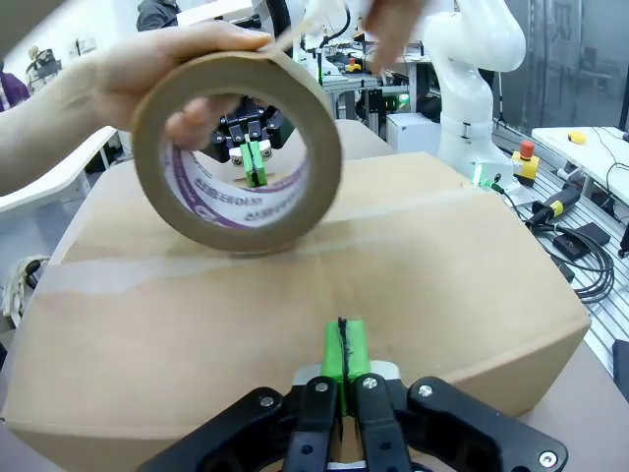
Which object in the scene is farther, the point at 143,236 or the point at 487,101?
the point at 487,101

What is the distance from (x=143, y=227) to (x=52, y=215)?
3.23m

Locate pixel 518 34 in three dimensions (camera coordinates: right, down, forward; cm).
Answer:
(35.5, -35.2, 46.7)

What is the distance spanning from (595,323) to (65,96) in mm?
699

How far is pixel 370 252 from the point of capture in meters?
0.22

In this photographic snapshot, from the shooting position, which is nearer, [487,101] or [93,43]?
[487,101]

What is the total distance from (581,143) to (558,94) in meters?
2.54

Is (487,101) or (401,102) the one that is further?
(401,102)

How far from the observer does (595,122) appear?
2.25 m

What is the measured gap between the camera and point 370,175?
0.31m

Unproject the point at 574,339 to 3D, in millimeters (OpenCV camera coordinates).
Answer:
(152, 58, 161)

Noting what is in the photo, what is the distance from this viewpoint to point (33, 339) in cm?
17.0

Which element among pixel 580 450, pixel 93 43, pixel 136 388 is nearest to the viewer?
pixel 136 388

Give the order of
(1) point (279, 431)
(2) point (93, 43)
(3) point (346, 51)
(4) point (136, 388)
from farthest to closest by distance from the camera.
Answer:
(2) point (93, 43) > (3) point (346, 51) > (4) point (136, 388) > (1) point (279, 431)

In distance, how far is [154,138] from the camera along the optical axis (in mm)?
163

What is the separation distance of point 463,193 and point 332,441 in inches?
9.42

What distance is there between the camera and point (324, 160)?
0.18m

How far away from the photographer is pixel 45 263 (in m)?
1.14

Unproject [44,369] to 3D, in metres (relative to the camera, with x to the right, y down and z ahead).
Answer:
(-0.155, 0.075, 0.154)

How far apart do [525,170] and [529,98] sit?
302.7 cm

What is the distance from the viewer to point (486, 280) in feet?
0.61

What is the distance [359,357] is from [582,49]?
3441mm

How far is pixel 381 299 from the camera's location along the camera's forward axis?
0.607ft
